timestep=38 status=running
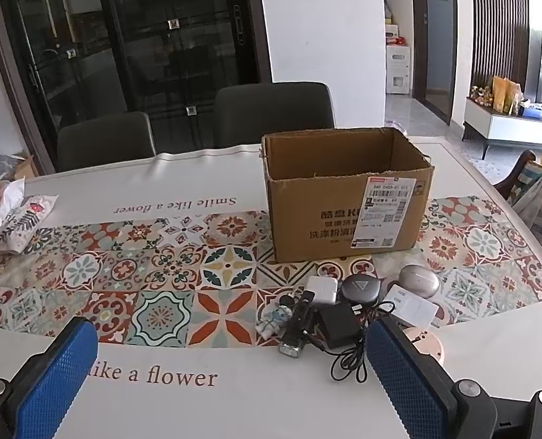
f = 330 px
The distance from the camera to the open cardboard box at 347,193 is 427 millimeters.
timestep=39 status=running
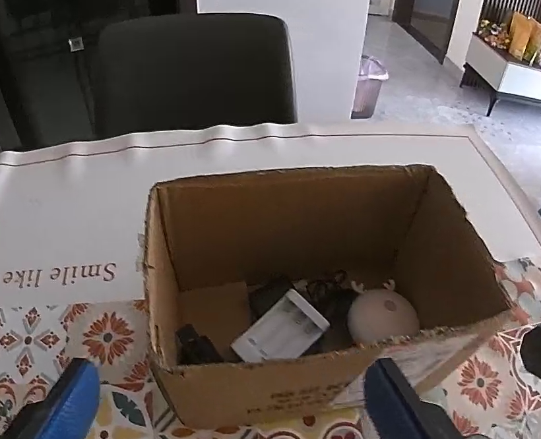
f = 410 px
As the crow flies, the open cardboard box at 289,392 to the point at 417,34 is 3456 millimeters.
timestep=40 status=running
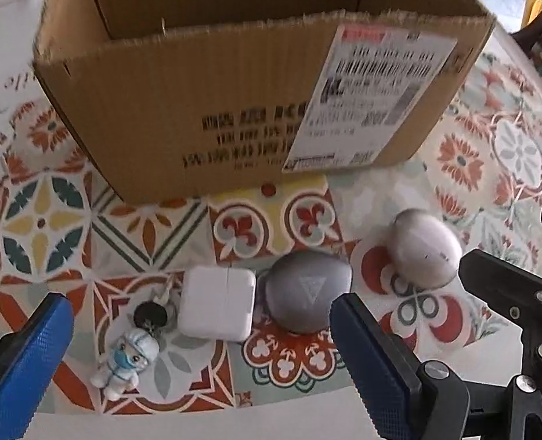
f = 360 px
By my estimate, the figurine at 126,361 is 188 millimeters from the camera.
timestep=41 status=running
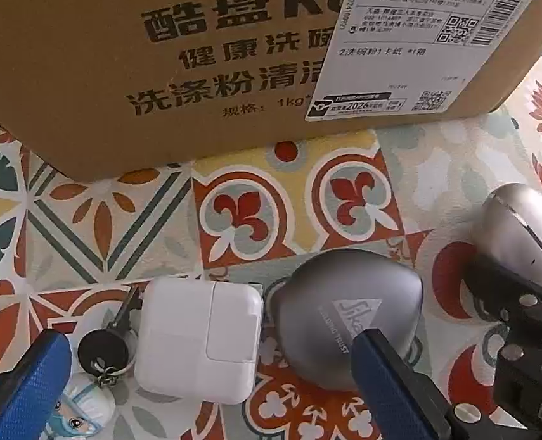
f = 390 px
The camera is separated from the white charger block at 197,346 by 128 millimeters.
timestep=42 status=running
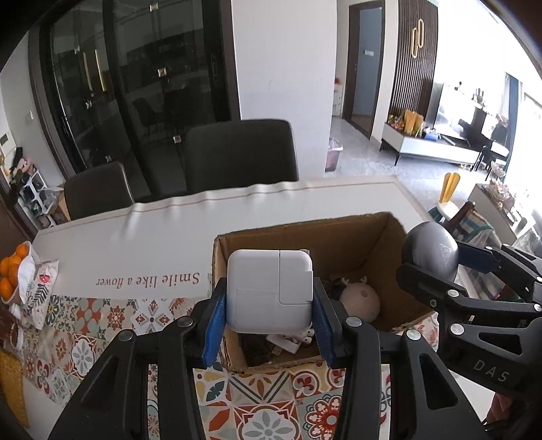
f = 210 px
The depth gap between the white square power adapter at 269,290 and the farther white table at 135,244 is 328 millimeters.
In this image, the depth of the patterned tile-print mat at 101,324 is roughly 286 millimeters.
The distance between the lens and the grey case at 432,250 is 103 millimeters.
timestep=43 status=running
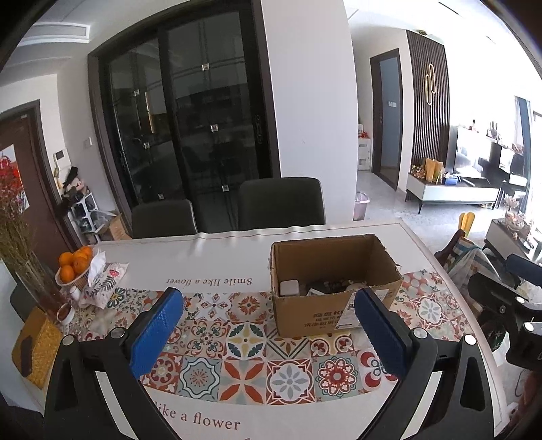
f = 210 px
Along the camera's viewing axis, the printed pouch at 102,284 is 497 millimeters out.
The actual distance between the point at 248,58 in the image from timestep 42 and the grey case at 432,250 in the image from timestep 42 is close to 1250 millimeters.
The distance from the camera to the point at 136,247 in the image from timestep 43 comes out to 757 millimeters.
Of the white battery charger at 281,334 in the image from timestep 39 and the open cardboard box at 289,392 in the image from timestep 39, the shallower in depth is the open cardboard box.
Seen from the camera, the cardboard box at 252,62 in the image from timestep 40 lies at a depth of 142 millimeters.
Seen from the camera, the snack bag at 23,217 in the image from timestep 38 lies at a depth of 587 millimeters.
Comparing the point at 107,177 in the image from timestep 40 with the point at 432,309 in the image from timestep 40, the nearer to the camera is the point at 107,177 in the image from timestep 40.
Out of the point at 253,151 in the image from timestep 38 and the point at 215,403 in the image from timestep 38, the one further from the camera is the point at 253,151 in the image from timestep 38.
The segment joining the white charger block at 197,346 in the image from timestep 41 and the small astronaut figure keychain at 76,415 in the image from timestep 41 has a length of 57 millimeters.
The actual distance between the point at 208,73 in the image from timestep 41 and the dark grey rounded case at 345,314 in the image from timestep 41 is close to 93 millimeters.
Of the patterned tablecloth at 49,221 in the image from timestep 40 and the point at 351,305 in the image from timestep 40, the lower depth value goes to the point at 351,305 in the image from timestep 40.
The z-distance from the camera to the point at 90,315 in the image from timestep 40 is 219 millimeters.
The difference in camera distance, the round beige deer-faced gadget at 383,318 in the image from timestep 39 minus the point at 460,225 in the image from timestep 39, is 52 millimeters.
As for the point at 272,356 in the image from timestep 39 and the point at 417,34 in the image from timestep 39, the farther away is the point at 417,34 in the image from timestep 39.
